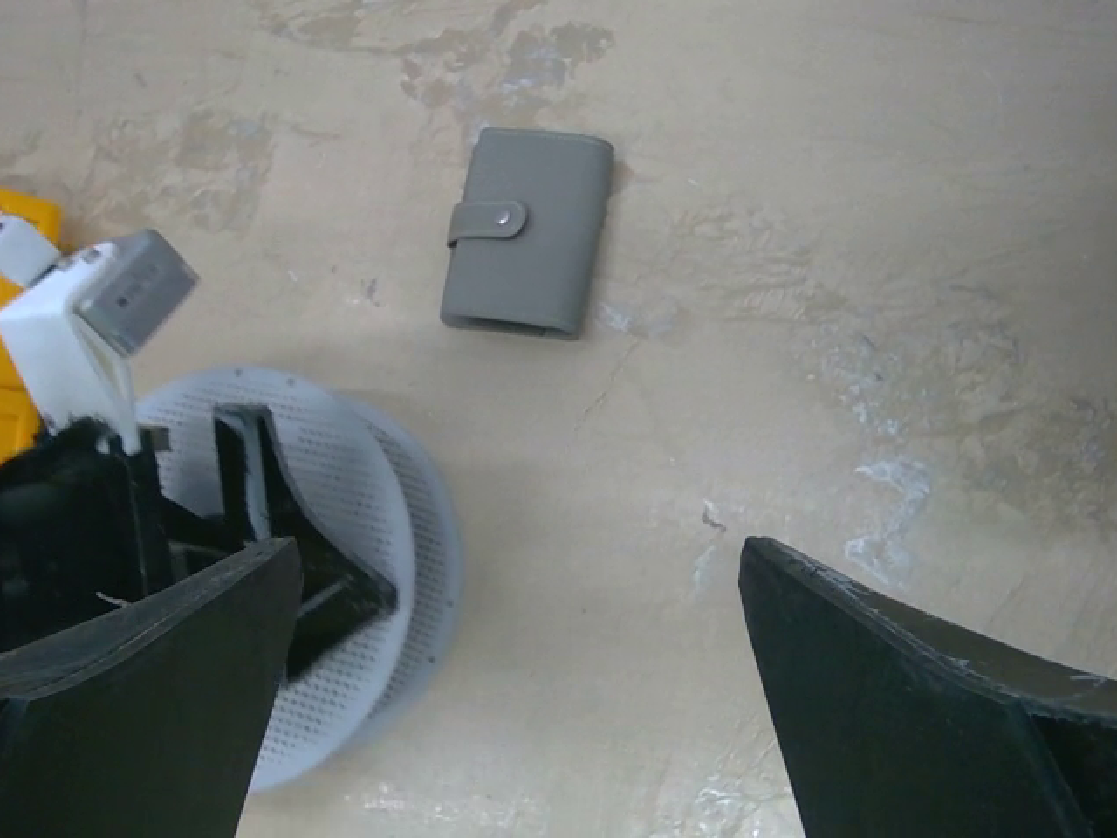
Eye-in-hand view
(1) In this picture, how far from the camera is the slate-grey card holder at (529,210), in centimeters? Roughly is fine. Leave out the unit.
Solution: 39
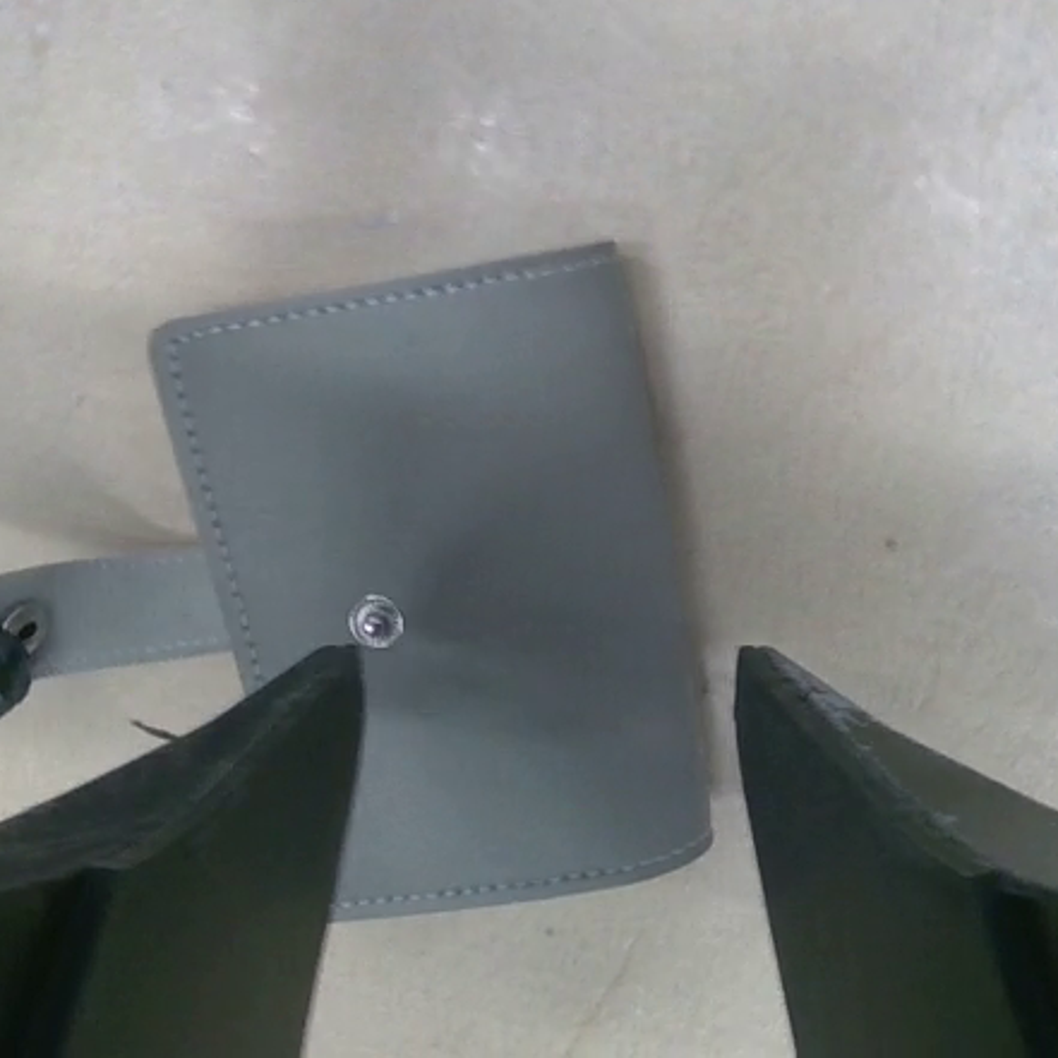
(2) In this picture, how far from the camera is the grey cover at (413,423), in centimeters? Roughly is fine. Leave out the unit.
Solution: 17
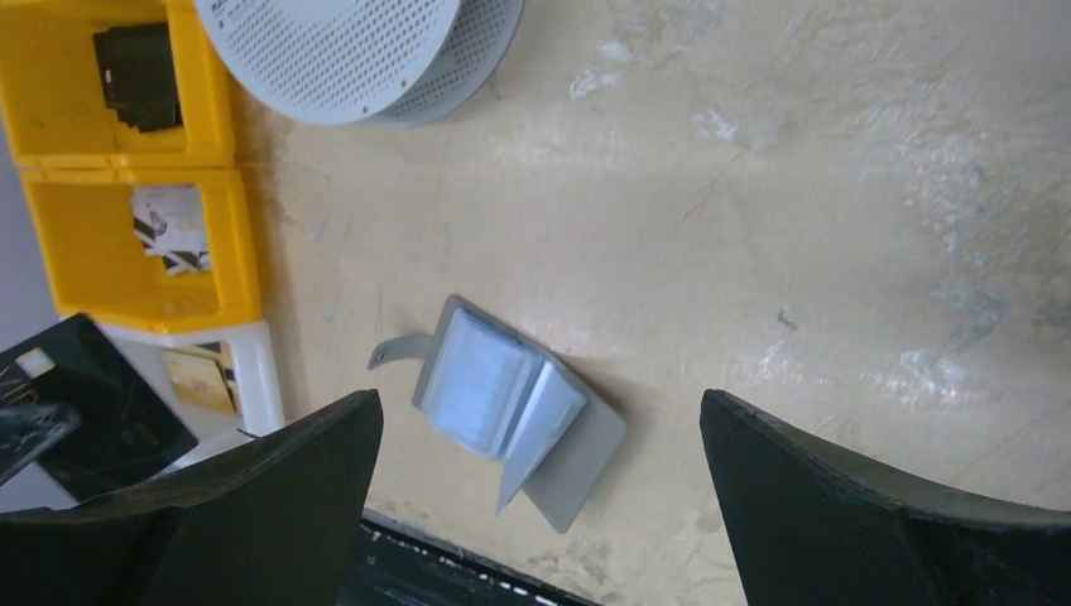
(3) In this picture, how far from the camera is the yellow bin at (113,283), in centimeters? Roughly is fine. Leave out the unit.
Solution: 49
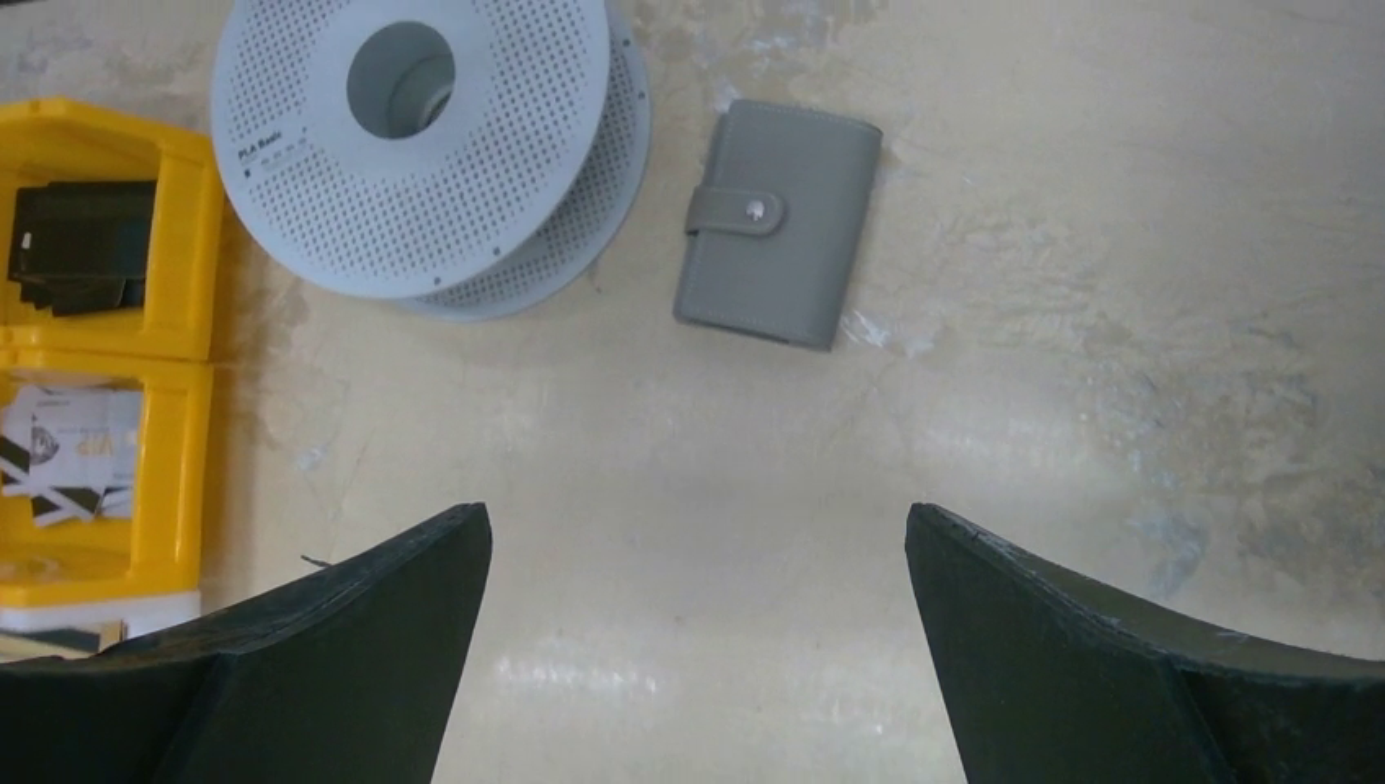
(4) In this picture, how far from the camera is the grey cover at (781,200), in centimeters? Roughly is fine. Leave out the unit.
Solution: 32
